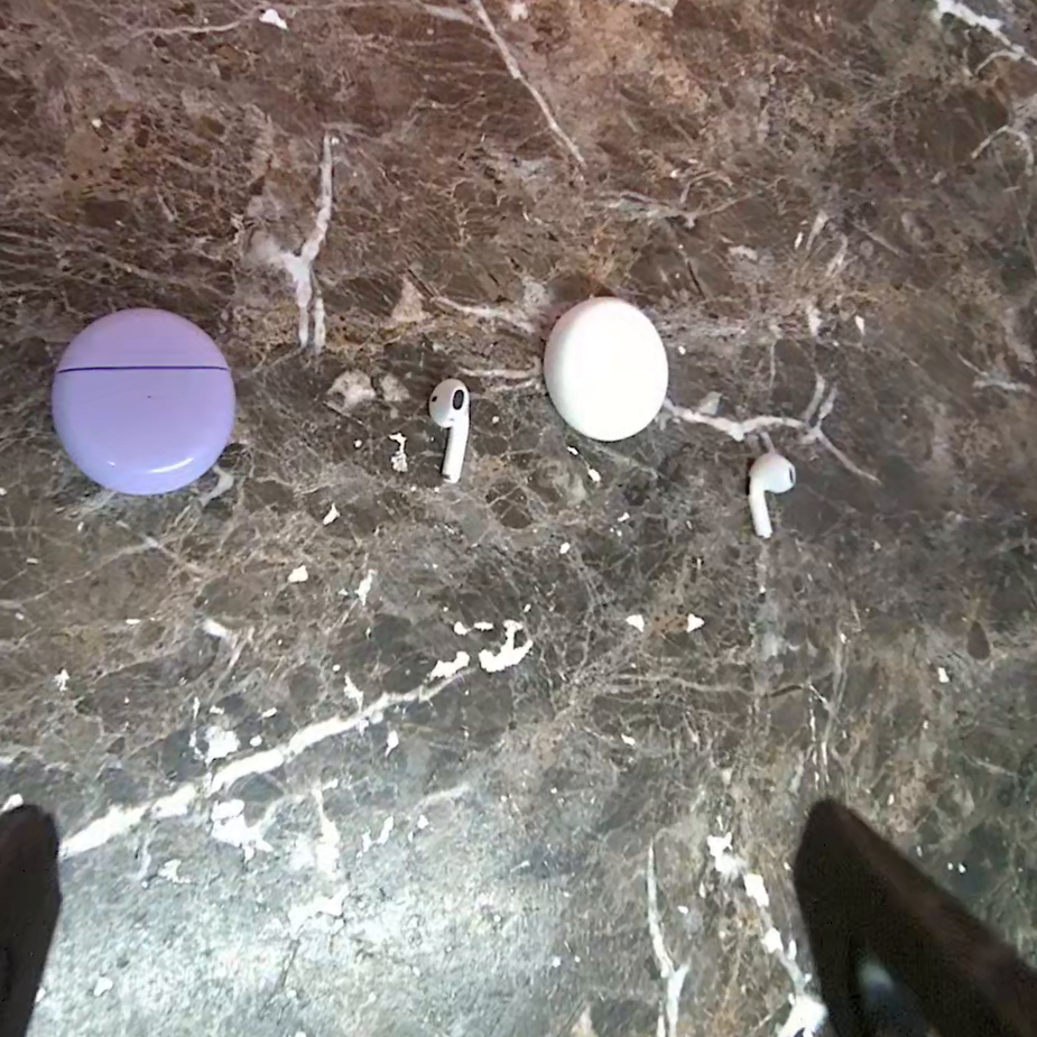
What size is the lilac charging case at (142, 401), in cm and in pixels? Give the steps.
True size ~ 4.8 cm
Opposite edges: (52, 401), (234, 401)
Apparent size = 234 - 52 = 182 px
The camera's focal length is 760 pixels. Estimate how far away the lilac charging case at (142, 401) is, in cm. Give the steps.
Depth = focal length * true size / apparent size = 760 * 4.8 / 182 = 20.0 cm
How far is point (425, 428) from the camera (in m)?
0.265
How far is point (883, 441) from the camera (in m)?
0.355
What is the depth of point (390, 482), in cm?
25.8
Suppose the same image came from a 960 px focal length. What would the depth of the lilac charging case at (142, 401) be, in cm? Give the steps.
Depth = focal length * true size / apparent size = 960 * 4.8 / 182 = 25.3 cm
